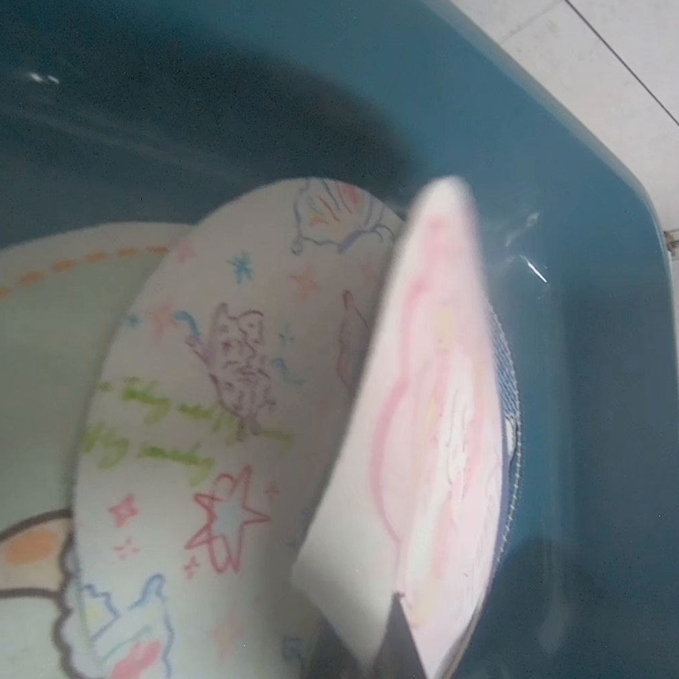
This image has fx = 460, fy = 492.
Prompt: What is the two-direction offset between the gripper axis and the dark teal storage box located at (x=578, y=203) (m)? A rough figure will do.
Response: Move the gripper 0.10 metres to the right and 0.04 metres up.

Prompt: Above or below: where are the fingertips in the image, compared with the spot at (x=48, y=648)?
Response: The fingertips appear above the spot at (x=48, y=648) in the image.

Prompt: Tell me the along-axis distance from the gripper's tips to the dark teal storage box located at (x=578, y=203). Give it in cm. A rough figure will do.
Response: 16 centimetres.

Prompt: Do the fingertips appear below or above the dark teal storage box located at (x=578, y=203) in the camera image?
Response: In the camera image, the fingertips are below the dark teal storage box located at (x=578, y=203).

